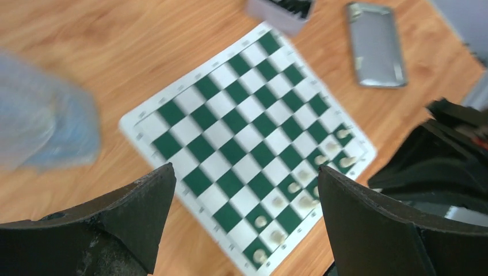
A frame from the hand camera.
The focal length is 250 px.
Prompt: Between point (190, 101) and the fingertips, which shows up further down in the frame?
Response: The fingertips are further down in the frame.

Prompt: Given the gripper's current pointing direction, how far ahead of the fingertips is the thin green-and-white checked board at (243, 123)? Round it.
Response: Around 8 inches to go.

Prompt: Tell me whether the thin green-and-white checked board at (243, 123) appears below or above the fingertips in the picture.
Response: The thin green-and-white checked board at (243, 123) appears above the fingertips in the picture.

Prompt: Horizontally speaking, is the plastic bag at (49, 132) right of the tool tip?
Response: No.

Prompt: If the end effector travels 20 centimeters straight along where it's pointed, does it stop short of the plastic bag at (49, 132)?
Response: No.

